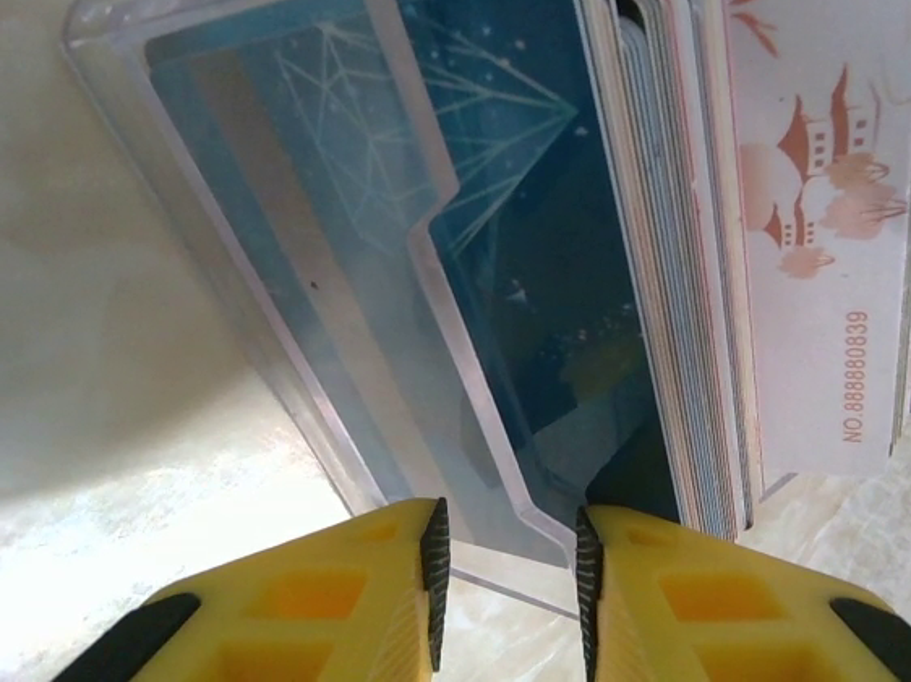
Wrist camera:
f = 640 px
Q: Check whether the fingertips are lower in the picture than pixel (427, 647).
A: No.
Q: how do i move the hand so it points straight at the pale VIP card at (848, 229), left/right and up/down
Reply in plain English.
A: Needs 5.2 centimetres to the right and 3.9 centimetres up to point at the pale VIP card at (848, 229).
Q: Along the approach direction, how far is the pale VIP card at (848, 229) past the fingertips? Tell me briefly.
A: Around 2.4 centimetres to go.
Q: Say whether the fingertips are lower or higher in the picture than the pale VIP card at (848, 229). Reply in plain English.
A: The fingertips are lower in the picture.
